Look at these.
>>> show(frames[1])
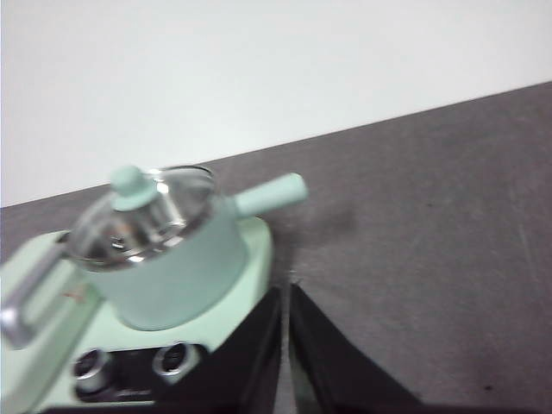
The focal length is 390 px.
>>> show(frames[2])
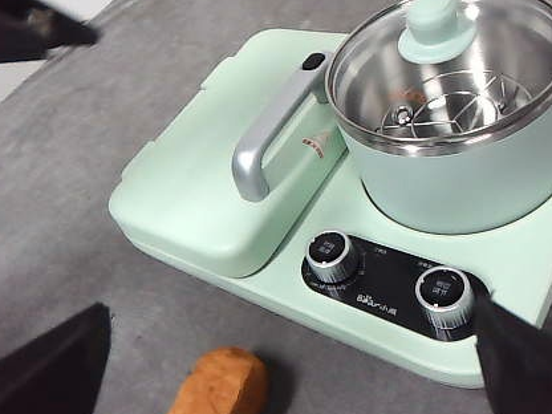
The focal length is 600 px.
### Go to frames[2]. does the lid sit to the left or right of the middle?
Right

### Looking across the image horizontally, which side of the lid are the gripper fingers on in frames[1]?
Right

